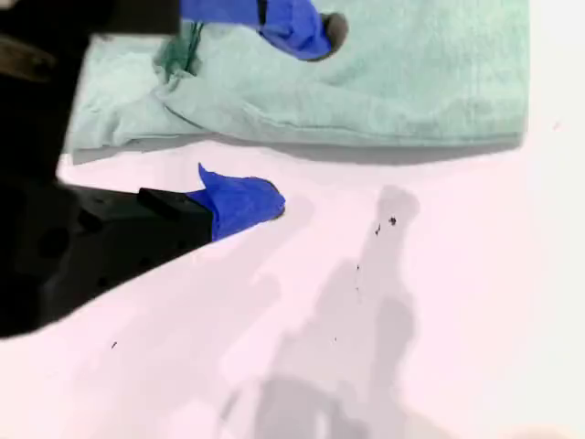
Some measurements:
Need depth of pixel (505, 406) from the camera. Use centimetres. Roughly is fine.
Measured from the camera, pixel (505, 406) is 11 centimetres away.
Which is further into the scene, pixel (283, 177) or pixel (411, 332)?
Measured from the camera, the farther of pixel (283, 177) and pixel (411, 332) is pixel (283, 177).
Find the distance between pixel (509, 412) and the camera. Use centimetres. Roughly is fine.
Measured from the camera, pixel (509, 412) is 11 centimetres away.
